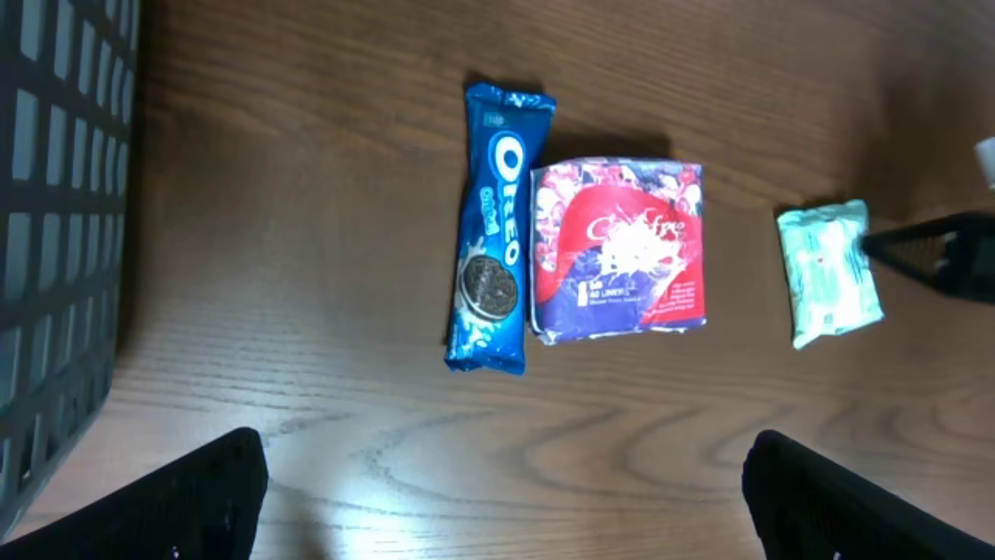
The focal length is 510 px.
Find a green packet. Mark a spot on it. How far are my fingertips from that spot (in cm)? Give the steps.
Where the fingertips would meet: at (496, 460), depth ≈ 9.5 cm
Green packet: at (830, 282), depth ≈ 46.2 cm
Forward = object depth - fingertip depth = 46.2 - 9.5 = 36.7 cm
Right of the fingertips ≈ 30.5 cm
Down from the fingertips ≈ -3.3 cm
Distance = √(forward² + right² + down²) = √(36.7² + 30.5² + (-3.3)²) = 47.8 cm
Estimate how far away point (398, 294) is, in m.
0.353
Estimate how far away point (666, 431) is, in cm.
44.2
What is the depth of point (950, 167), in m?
0.532
